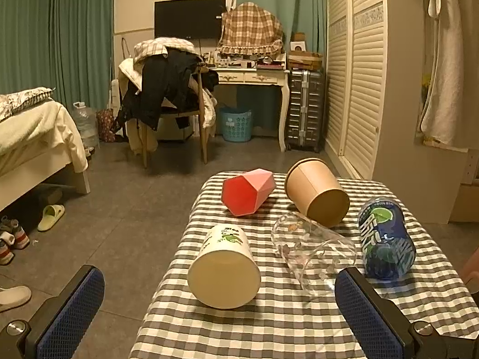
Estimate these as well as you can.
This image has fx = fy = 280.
[INFO] the brown paper cup at x=314, y=190 distance from lens: 39 cm
[INFO] the blue bottle distance from lens: 28 cm
[INFO] the white cup at x=223, y=276 distance from lens: 26 cm
[INFO] direct distance the blue bottle at x=388, y=247–the brown paper cup at x=314, y=190: 14 cm
[INFO] longest side of the brown paper cup at x=314, y=190: 12 cm
